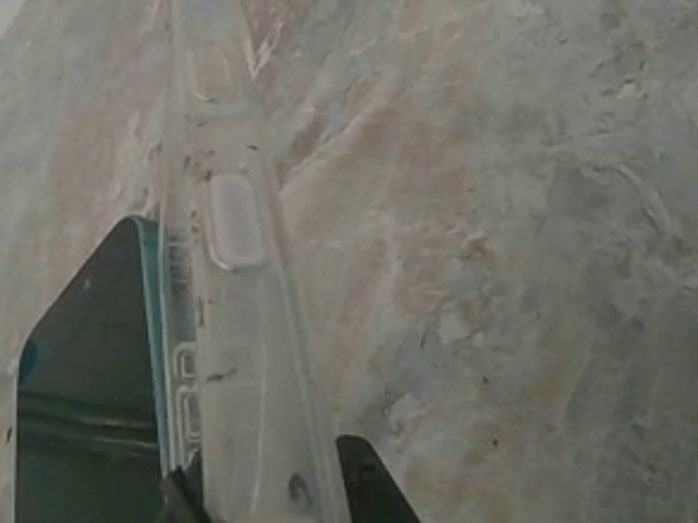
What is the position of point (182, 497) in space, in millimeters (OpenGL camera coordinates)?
(-14, -20, -81)

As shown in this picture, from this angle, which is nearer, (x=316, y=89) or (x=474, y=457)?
(x=474, y=457)

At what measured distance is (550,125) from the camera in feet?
0.475

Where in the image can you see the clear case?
[223,223]

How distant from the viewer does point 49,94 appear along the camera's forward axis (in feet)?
1.160

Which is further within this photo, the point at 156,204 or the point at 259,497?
the point at 156,204

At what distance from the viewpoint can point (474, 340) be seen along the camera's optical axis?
0.477 feet

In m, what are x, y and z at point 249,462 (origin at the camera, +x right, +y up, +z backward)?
(-0.009, -0.017, -0.081)

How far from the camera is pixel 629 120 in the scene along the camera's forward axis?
0.437 ft

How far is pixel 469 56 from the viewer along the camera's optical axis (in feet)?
0.537

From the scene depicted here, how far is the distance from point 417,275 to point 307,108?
0.058 metres

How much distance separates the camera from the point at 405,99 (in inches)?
6.86

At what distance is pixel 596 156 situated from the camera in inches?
5.38

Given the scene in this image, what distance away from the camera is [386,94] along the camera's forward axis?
18.0cm

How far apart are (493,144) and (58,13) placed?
27.8cm

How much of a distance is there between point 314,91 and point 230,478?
0.133 metres

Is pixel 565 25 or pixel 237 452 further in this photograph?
pixel 565 25

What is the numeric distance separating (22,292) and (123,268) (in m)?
0.101
